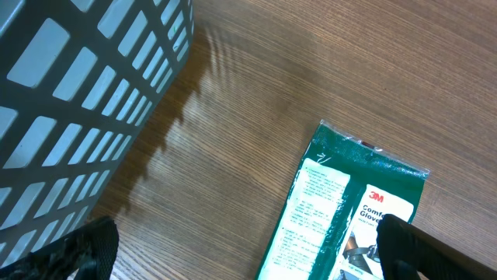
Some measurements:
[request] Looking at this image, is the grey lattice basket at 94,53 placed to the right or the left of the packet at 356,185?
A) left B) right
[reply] A)
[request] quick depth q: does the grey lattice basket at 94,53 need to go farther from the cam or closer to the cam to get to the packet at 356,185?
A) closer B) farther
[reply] B)
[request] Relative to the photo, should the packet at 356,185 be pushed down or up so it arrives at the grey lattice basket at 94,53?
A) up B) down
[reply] A)
